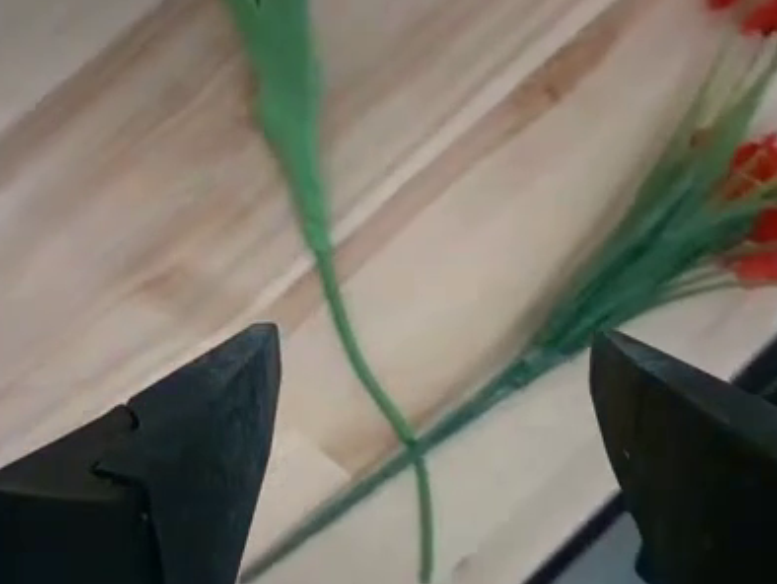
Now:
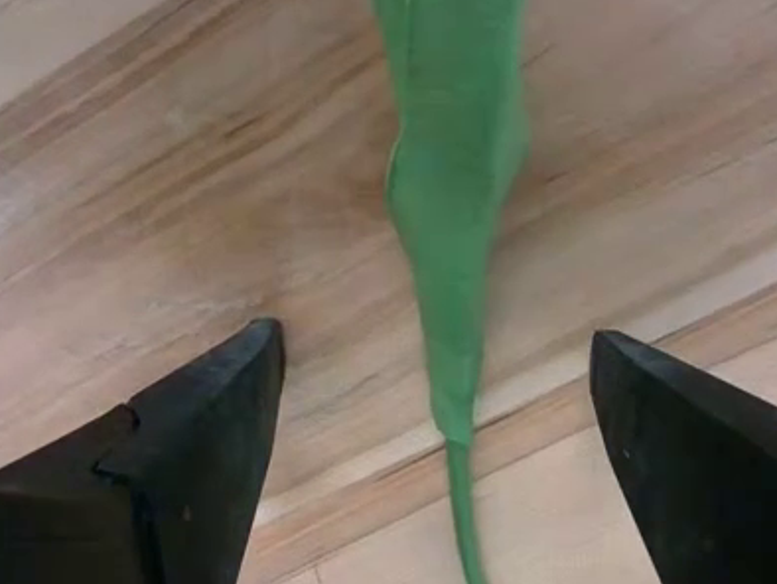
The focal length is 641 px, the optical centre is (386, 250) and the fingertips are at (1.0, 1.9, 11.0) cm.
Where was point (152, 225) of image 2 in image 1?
[130, 161]
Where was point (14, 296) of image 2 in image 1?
[48, 224]
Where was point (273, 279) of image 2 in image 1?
[204, 178]
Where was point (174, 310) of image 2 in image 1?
[149, 211]
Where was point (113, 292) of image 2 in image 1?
[112, 206]
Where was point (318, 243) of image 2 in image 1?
[225, 153]
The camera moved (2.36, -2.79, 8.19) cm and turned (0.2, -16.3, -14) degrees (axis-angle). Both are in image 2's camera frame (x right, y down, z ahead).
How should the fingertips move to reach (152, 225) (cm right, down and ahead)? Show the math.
Same point in image 1: (130, 161)
Lens distortion: small
Corrected for the turn = (130, 161) rotated by (-0.2, 16.3, 14) degrees = (349, 135)
Parallax in x = 349 - 152 = 197 px
Pixels from centre = 349 - 386 = -37 px
Depth = (focal length × move right - pixels from centre × move ahead) / parallax = (641 × 2.36 - (-37) × 8.19) / 197 = (1512.76 - (-303.03)) / 197 = 1815.79 / 197 = 9.2 cm
Right of the camera = (x - centre x) × depth / focal length = (152 - 386) × 9.2 / 641 = -3.4 cm
Down from the camera = (y - centre y) × depth / focal length = (225 - 250) × 9.2 / 641 = -0.4 cm
From the fingertips = (right, down, depth) - fingertips = (-3.4, -0.4, 9.2) - (1.0, 1.9, 11.0) = (-4.4, -2.3, -1.8) cm
Between the fingers? no
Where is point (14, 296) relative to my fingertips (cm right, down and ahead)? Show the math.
Same point in image 1: (48, 224)
Lens distortion: small
Corrected for the turn = (48, 224) rotated by (-0.2, 16.3, 14) degrees = (268, 176)
Parallax in x = 268 - 14 = 254 px
Pixels from centre = 268 - 386 = -118 px
Depth = (focal length × move right - pixels from centre × move ahead) / parallax = (641 × 2.36 - (-118) × 8.19) / 254 = (1512.76 - (-966.42)) / 254 = 2479.18 / 254 = 9.8 cm
Right of the camera = (x - centre x) × depth / focal length = (14 - 386) × 9.8 / 641 = -5.7 cm
Down from the camera = (y - centre y) × depth / focal length = (296 - 250) × 9.8 / 641 = 0.7 cm
From the fingertips = (right, down, depth) - fingertips = (-5.7, 0.7, 9.8) - (1.0, 1.9, 11.0) = (-6.7, -1.2, -1.2) cm
Between the fingers? no
